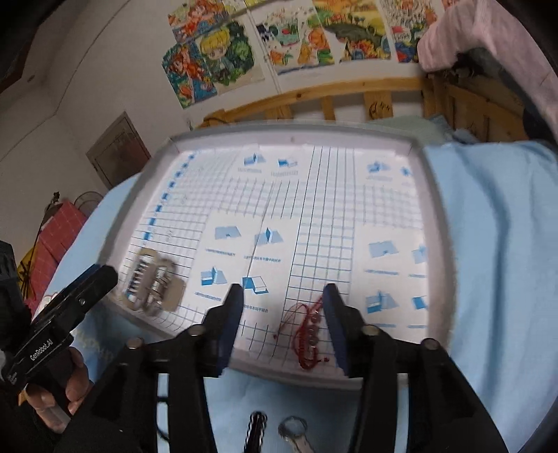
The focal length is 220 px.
(1) Find the depth of the wooden bed rail at (331, 93). (in cm) Just the number.
Solution: 73.3
(2) Looking at this photo, what's the depth of the tray at (432, 194) (cm)? Just the number.
Solution: 16.4
(3) camera distance: the spot at (183, 264) less than the spot at (242, 77)? True or false?
Solution: True
(4) Can you tell me which is farther away, the spot at (429, 201) or the spot at (276, 414)?
Solution: spot at (429, 201)
(5) Let me know the depth of the spot at (304, 220). (in cm) Just the number.
Solution: 19.7
(6) Not the pixel distance, the real one: how far is the tray at (432, 194) from the spot at (242, 77) (cm)? Just the number.
Solution: 98.6
(7) what is distance of the spot at (274, 257) to the camera
(in cm) Just the number.
Solution: 18.5
